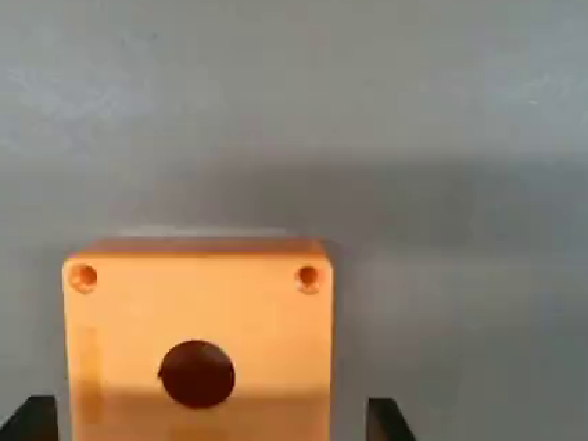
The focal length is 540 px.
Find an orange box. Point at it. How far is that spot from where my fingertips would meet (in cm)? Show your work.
Where the fingertips would meet: pixel (215, 406), depth ≈ 15.6 cm
Orange box: pixel (200, 336), depth ≈ 15.3 cm
Forward = object depth − fingertip depth = 15.3 − 15.6 = -0.3 cm
Right of the fingertips ≈ -0.4 cm
Down from the fingertips ≈ -2.1 cm
Straight-line distance = √(forward² + right² + down²) = √((-0.3)² + (-0.4)² + (-2.1)²) = 2.2 cm
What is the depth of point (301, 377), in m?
0.154
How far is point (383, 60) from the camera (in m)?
0.172
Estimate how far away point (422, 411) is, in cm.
19.0
